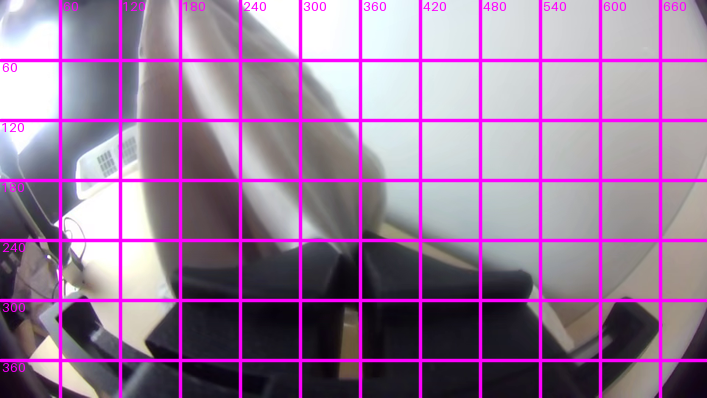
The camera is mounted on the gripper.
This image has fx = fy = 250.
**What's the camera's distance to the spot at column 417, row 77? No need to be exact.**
50 cm

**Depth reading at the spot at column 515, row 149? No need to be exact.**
45 cm

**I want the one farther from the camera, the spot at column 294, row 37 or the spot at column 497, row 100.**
The spot at column 294, row 37

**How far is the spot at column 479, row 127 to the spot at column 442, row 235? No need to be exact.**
32 cm

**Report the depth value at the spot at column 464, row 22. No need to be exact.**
40 cm

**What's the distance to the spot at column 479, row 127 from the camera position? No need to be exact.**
48 cm

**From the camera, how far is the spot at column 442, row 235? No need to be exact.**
65 cm

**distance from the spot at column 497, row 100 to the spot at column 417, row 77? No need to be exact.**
18 cm

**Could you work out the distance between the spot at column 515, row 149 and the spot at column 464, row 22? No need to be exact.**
28 cm

